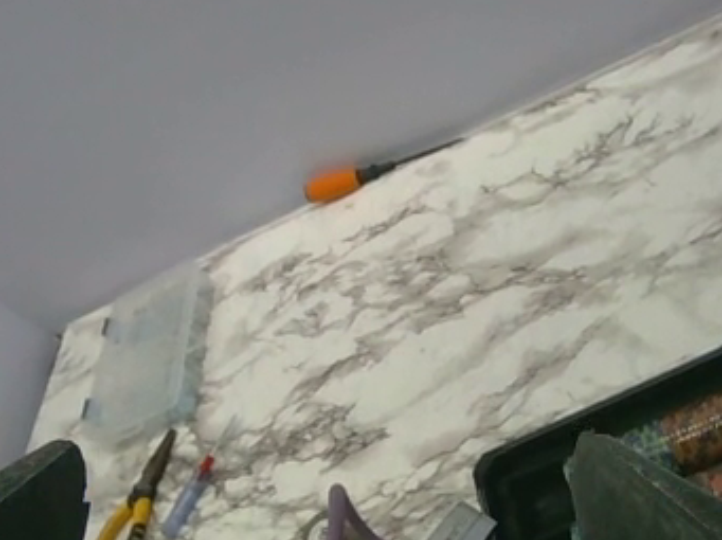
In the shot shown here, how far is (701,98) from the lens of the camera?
2.334ft

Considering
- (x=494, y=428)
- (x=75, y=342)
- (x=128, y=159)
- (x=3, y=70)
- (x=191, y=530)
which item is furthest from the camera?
(x=75, y=342)

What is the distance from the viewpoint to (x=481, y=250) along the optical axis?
75.7cm

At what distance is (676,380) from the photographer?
513mm

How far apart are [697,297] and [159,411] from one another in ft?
1.76

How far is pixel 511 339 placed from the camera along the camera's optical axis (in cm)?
67.5

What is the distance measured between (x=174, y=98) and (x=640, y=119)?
1.503 ft

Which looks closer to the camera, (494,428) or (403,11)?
(494,428)

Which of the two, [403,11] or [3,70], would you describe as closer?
[403,11]

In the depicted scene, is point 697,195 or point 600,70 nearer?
point 697,195

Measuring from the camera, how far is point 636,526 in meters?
0.11

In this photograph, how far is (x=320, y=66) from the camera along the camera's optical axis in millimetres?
835

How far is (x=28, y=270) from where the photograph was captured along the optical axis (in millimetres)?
1082

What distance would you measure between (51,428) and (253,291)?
0.33 metres

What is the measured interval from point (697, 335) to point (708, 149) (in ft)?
0.58

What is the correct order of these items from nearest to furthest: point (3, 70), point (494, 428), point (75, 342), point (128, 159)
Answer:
1. point (494, 428)
2. point (3, 70)
3. point (128, 159)
4. point (75, 342)

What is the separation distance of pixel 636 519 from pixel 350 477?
59.3cm

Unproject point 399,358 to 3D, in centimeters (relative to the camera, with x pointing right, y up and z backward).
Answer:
(3.4, -8.0, -73.7)

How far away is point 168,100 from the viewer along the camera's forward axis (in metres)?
0.88

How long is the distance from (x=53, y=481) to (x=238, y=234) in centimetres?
89.6

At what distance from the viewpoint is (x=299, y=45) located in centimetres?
81.8

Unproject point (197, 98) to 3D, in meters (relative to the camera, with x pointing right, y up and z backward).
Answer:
(-0.167, 0.174, -0.871)

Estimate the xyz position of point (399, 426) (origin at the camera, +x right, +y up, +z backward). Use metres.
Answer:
(0.032, -0.132, -0.689)
